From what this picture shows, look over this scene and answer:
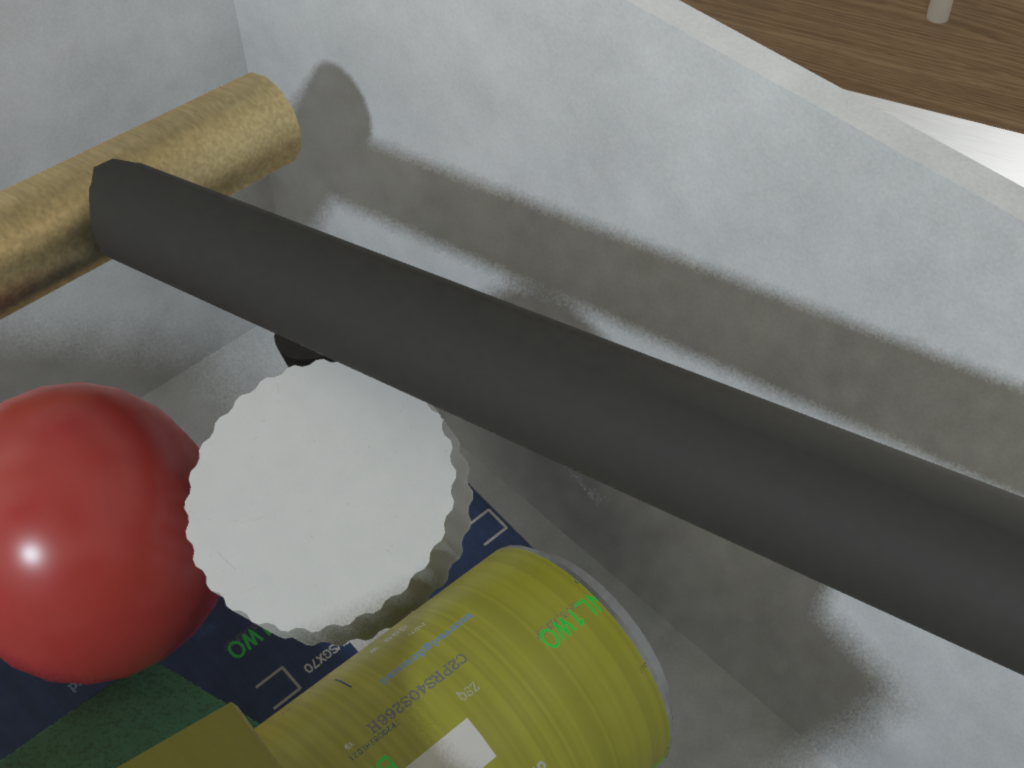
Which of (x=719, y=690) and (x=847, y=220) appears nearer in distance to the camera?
(x=847, y=220)

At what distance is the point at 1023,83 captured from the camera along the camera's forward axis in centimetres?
163.1

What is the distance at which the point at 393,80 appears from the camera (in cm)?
37.8

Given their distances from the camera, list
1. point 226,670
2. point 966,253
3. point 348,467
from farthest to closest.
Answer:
point 226,670, point 348,467, point 966,253

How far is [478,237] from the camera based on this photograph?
1.281 ft

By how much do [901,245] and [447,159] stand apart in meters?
0.155

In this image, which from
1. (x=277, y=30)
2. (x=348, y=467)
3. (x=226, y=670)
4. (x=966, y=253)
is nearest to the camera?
(x=966, y=253)

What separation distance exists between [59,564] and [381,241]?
0.194m

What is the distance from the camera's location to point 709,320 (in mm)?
326

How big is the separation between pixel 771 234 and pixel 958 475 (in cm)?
9.8

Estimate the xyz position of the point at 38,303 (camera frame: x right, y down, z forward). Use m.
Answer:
(-0.157, -0.027, 0.441)

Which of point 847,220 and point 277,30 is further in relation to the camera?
point 277,30

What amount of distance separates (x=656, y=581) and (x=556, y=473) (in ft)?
0.157

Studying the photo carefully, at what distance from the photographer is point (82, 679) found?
0.294 metres

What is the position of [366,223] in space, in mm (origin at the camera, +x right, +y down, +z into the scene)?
(-49, -54, 442)

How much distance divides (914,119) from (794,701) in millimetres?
317

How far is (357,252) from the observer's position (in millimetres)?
278

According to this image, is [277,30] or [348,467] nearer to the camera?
[348,467]

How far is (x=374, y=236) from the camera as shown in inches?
17.45

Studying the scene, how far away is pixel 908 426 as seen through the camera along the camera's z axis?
291 mm

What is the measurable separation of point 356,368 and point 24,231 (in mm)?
95

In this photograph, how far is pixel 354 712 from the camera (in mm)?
230

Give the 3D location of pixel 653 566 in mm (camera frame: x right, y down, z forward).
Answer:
(45, 58, 420)
